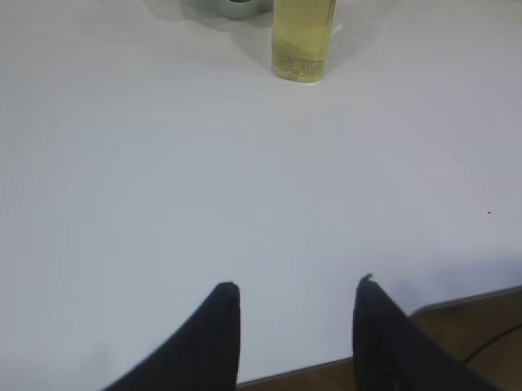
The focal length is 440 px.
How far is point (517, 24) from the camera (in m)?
0.567
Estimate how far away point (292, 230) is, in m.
0.389
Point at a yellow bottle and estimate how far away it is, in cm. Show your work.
Location: (302, 14)
Edge pixels: (273, 33), (329, 38)
Span in the image = sqrt((329 - 273)**2 + (38 - 33)**2) = 56 px
True span ~ 5.6 cm
Depth = focal length * true span / span in the image = 440 * 5.6 / 56 = 44.0 cm
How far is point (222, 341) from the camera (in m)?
0.094
